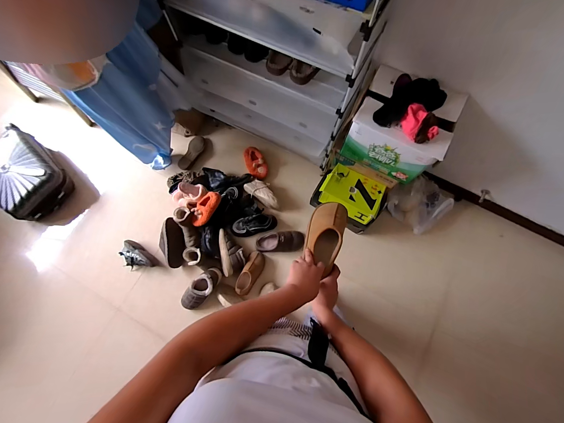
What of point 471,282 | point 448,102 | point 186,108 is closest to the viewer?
point 448,102

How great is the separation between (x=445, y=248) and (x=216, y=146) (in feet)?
5.496

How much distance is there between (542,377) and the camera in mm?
1337

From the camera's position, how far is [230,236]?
142.4 cm

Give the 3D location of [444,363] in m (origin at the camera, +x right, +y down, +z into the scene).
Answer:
(1.053, 0.983, 1.575)

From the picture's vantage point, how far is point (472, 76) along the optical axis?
1178mm

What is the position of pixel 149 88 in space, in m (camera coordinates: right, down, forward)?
(-0.620, -0.573, 1.137)

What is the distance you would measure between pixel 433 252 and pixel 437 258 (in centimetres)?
4.1

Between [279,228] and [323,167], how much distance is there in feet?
1.484

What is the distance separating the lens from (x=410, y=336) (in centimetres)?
161.2

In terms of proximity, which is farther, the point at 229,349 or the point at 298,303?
the point at 298,303

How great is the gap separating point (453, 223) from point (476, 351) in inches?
31.84

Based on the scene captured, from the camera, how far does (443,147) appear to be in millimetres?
912

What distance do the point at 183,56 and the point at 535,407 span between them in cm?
253.3

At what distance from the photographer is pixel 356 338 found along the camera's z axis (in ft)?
1.446

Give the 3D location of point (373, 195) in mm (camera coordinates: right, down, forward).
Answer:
(492, -87, 1304)

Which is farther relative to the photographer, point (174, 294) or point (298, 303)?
point (174, 294)

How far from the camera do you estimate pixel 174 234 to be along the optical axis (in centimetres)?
142.3

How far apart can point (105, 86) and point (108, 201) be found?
0.905 m

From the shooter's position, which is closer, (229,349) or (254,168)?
(229,349)

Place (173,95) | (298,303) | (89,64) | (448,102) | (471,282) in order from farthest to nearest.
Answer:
1. (471,282)
2. (173,95)
3. (448,102)
4. (89,64)
5. (298,303)

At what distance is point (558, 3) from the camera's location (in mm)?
890

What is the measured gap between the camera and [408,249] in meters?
1.700
